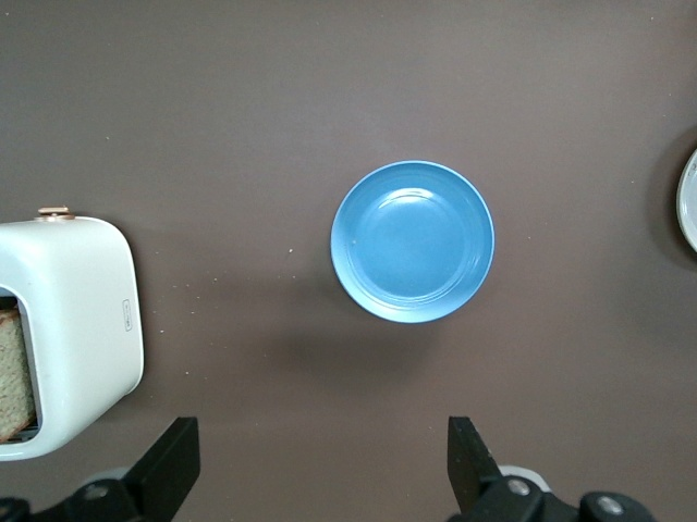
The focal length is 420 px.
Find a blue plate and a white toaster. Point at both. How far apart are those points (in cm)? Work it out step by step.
Blue plate: pixel (412, 231), depth ≈ 52.6 cm
White toaster: pixel (66, 265), depth ≈ 39.8 cm
Gap across the image ≈ 34.9 cm
Depth gap = 52.6 - 39.8 = 12.8 cm
Total distance = √(gap across the image² + depth gap²) = √(34.9² + 12.8²) = 37.2 cm
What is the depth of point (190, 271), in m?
0.534
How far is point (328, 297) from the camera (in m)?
0.544
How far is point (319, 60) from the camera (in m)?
0.499
